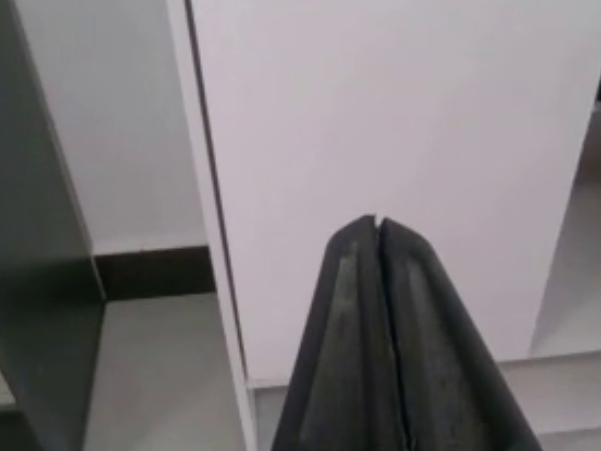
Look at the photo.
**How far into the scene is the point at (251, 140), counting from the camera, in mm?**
That's 428 millimeters.

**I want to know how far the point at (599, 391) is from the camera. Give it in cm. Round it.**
67 centimeters from the camera.

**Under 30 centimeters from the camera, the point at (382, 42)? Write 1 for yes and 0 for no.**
0

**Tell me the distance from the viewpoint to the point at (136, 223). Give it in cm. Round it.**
Roughly 79 centimeters.

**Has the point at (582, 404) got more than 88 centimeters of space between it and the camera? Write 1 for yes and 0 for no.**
0

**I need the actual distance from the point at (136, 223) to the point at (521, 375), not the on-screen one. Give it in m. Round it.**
Just about 0.44 meters.

